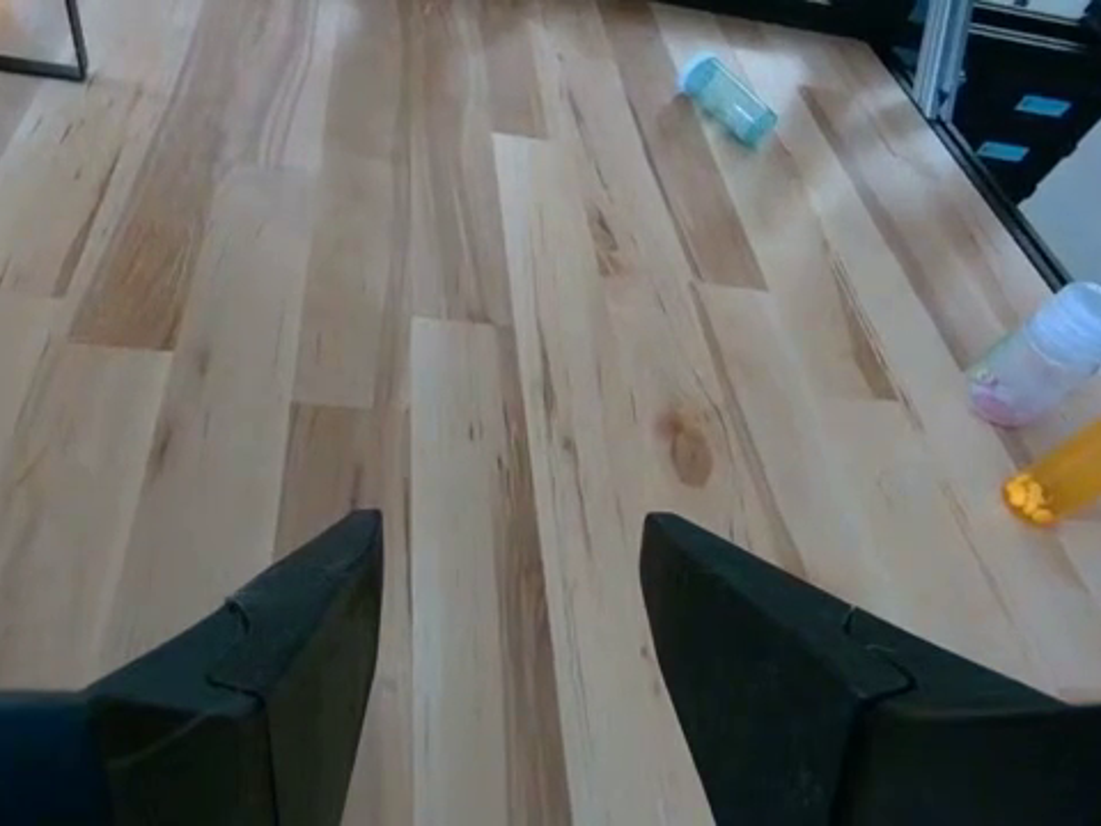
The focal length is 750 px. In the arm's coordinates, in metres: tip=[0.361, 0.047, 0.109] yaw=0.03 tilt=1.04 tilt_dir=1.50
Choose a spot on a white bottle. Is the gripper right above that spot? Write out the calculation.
White bottle: pixel (1083, 324)
Spot straight below the gripper: (417, 774)
Offset right in the image ≈ 0.255 m
Offset up in the image ≈ 0.159 m
Image right, in the arm's axes = (cos(yaw), sin(yaw)) = (cos(0.03), sin(0.03)) = (1.000, 0.030)
Image up, in the arm's axes = (-sin(yaw), cos(yaw)) = (-0.030, 1.000)
Move = offset right × image right + offset up × image up = 0.255 × (1.000, 0.030) + 0.159 × (-0.030, 1.000) = (0.250, 0.167) m
New position = tip + move = (0.361, 0.047) + (0.250, 0.167) = (0.611, 0.214) m
Length of the move = √(0.250² + 0.167²) = 0.301 m
Lined up (within 0.02 m)? 0.301 ≥ 0.02, so no
